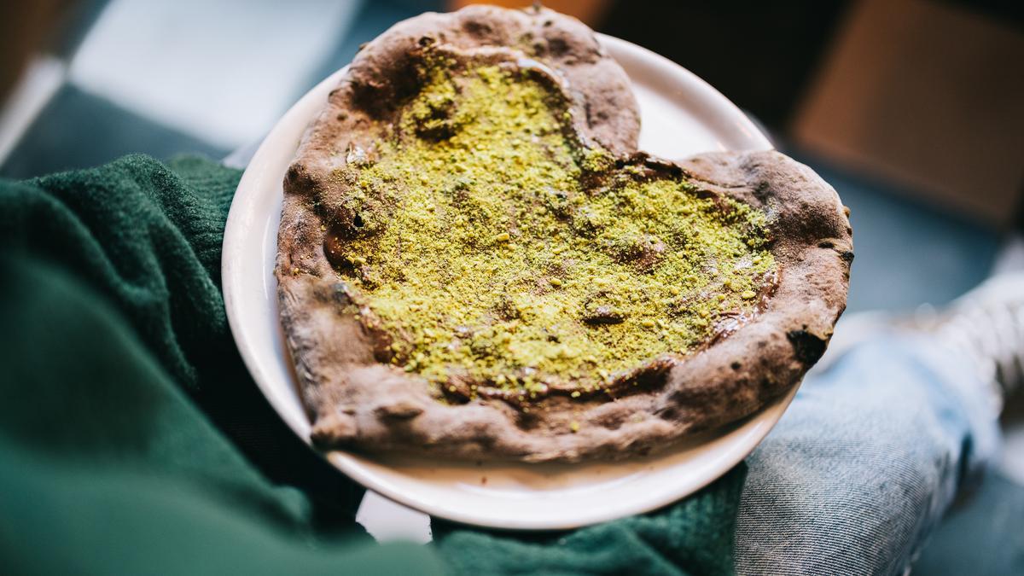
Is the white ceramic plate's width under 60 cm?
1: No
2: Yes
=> 2
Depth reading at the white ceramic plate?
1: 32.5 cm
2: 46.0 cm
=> 2
